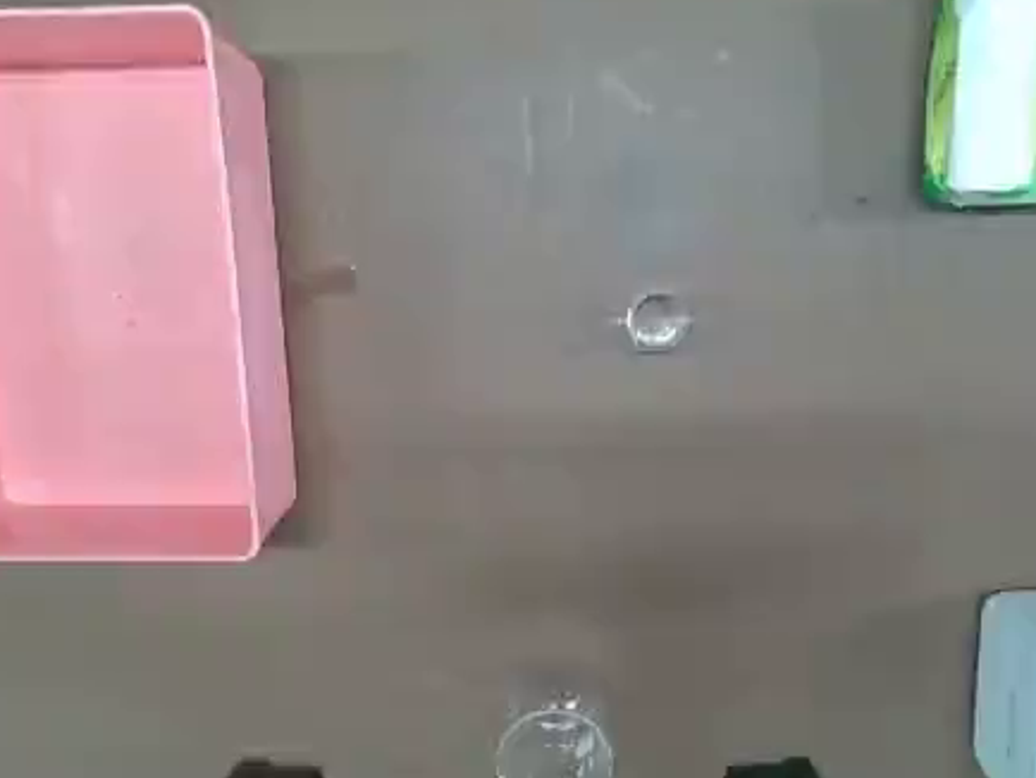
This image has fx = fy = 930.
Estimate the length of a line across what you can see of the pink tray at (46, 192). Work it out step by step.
Real size ≈ 32.4 cm
Opposite edges: (48, 11), (59, 557)
Apparent size = √((59 − 48)² + (557 − 11)²) = 546 px
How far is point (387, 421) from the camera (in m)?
0.66
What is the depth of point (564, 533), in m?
0.67
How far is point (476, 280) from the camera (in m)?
0.63
